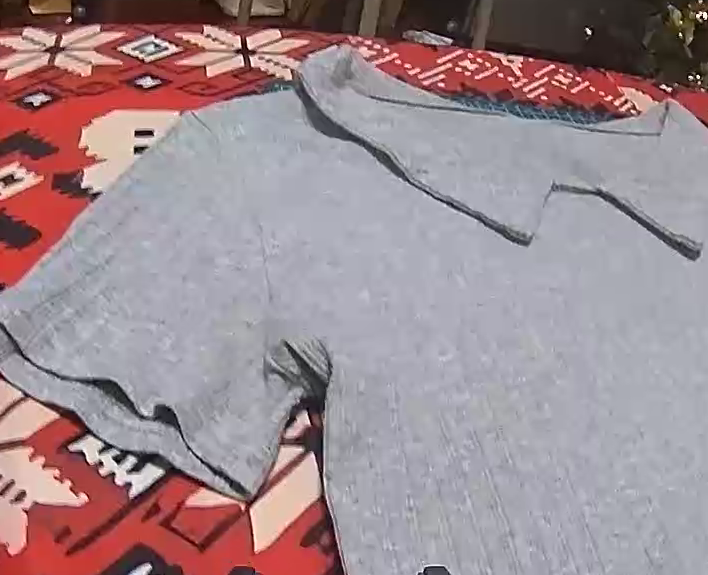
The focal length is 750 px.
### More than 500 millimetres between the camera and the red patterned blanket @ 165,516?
No

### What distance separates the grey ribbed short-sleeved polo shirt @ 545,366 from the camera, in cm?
~30.4 centimetres

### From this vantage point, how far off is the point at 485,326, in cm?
~31.5 centimetres

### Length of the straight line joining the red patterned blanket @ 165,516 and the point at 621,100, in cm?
~48.8 centimetres

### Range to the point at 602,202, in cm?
~41.5 centimetres

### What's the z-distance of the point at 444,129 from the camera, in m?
~0.422 metres

